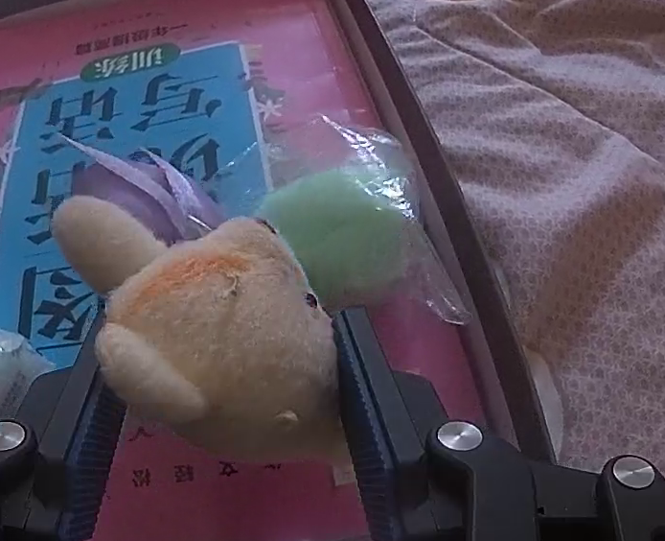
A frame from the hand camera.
- I need the actual distance from the bagged green puff near column 336, row 228 to the point at column 120, row 300, not the on-screen one.
- Roughly 7.3 cm
- Does the bagged green puff near column 336, row 228 appear closer to the camera than the cream plush toy near column 221, row 329 in this picture?
- No
- Is the point at column 344, row 218 at a shallower depth than the point at column 532, row 148?
- Yes
- Tell me the distance between the camera and the point at column 631, row 114.
- Roughly 22.1 cm
- Need the closer of the point at column 44, row 55 and the point at column 43, row 206 to the camera.
- The point at column 43, row 206
- Estimate the distance from the camera to the point at column 120, row 300.
- Roughly 9.9 cm
- Can you tell how far the point at column 104, row 388 is from the camera?
- Roughly 9.2 cm
